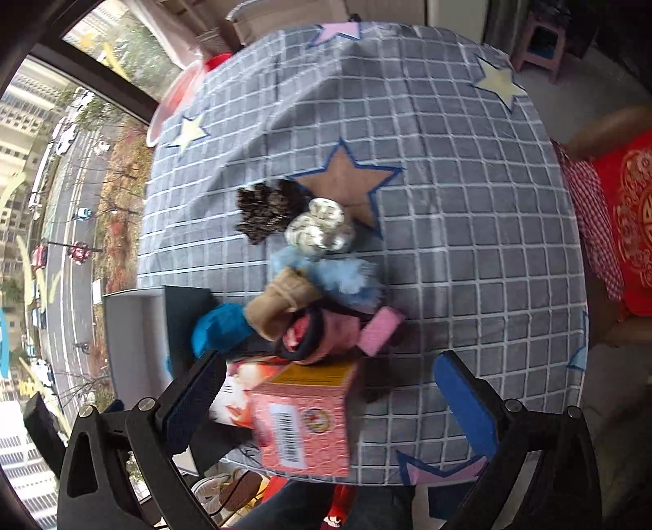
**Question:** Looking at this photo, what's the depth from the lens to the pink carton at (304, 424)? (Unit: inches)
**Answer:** about 6.1 inches

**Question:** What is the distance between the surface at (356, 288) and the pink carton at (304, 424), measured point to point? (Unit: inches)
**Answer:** about 5.2 inches

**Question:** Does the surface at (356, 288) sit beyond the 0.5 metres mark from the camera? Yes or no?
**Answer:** no

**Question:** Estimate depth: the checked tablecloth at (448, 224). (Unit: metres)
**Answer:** about 0.277 metres

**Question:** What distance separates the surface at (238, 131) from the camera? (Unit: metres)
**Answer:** about 0.364 metres

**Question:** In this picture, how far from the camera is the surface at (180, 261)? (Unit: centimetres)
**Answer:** about 37.6 centimetres

